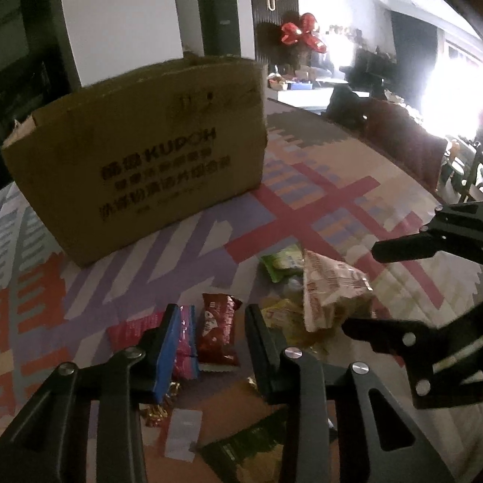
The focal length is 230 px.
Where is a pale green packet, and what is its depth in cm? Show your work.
Position in the image: (284, 263)
Endpoints: (279, 251), (289, 276)
Apparent size = √((289 − 279)² + (276 − 251)²) = 27 px
Real size ≈ 2.3 cm
Depth = focal length × real size ÷ apparent size = 230 × 2.3 ÷ 27 = 19.6 cm
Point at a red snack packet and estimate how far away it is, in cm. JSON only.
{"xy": [216, 351], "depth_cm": 14.5}
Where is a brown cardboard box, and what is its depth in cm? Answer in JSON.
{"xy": [133, 153], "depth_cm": 16.0}
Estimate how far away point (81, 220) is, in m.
0.177
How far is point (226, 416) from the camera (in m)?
0.129
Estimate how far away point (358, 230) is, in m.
0.216
